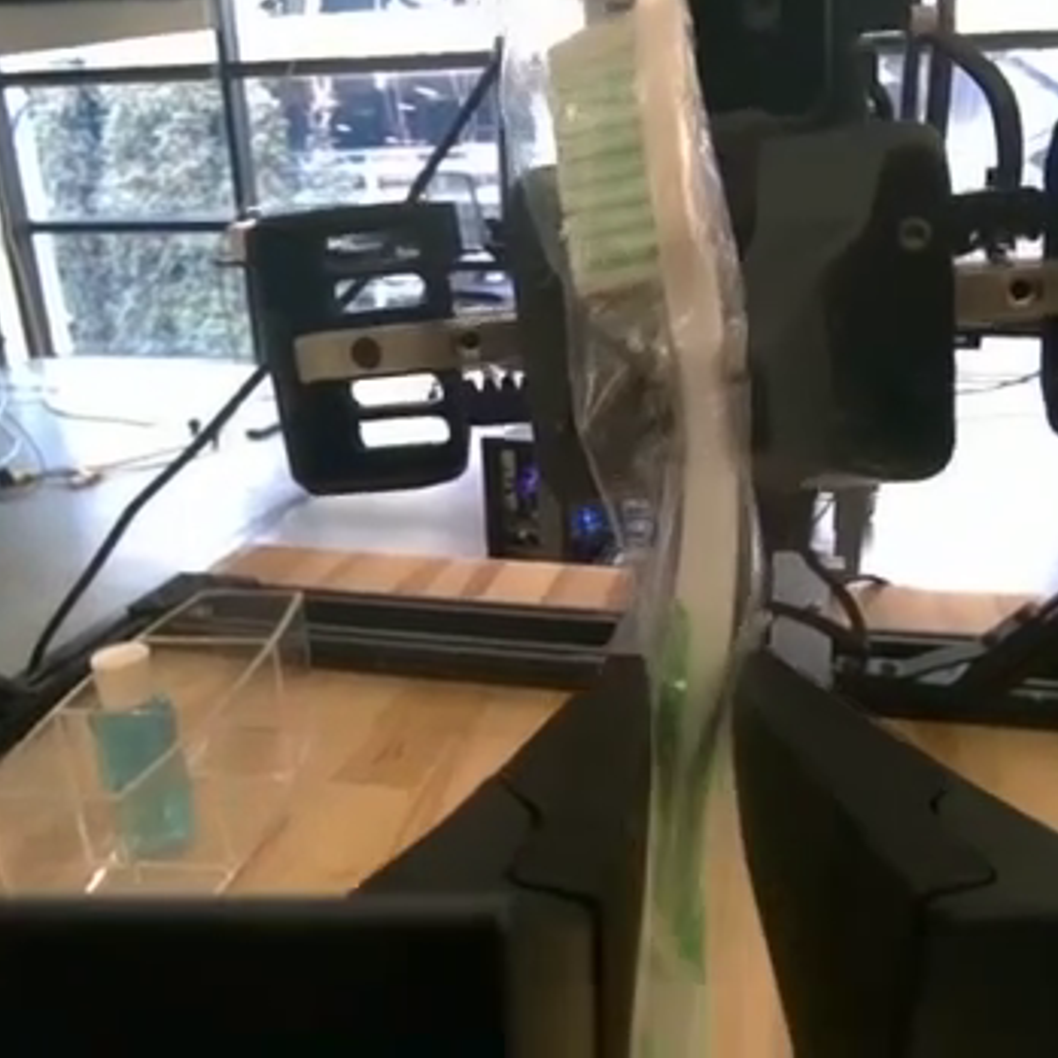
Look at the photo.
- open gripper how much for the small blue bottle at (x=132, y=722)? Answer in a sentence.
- For the small blue bottle at (x=132, y=722), the width is 33 mm.
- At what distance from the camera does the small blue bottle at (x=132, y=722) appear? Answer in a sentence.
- The small blue bottle at (x=132, y=722) lies at roughly 399 mm from the camera.
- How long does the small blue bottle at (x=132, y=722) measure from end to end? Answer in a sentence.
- The estimated length of the small blue bottle at (x=132, y=722) is 92 mm.
